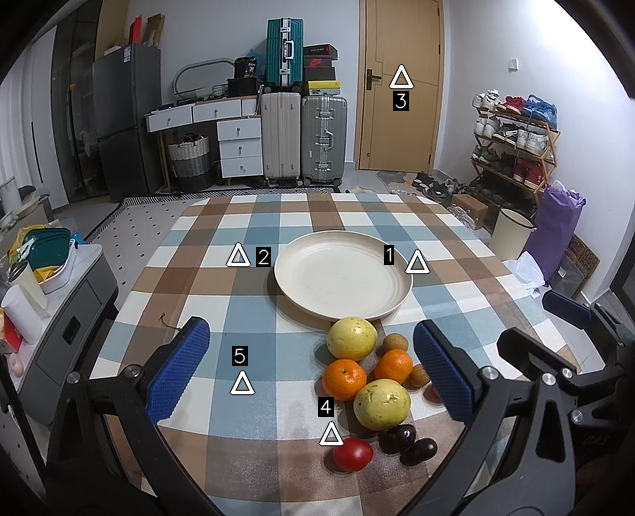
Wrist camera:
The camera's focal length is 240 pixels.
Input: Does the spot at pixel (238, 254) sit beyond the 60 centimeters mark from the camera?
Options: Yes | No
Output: No
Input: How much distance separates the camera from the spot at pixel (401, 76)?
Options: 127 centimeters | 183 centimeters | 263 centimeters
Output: 183 centimeters
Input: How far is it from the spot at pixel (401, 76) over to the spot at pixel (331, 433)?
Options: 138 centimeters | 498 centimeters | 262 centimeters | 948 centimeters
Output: 262 centimeters
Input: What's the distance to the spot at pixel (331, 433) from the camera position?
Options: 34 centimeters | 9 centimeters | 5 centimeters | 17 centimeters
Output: 17 centimeters
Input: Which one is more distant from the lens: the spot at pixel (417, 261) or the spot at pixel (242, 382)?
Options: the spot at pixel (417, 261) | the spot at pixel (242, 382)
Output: the spot at pixel (417, 261)
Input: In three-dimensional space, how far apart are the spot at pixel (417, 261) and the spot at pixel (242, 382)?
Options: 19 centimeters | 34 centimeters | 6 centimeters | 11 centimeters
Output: 34 centimeters
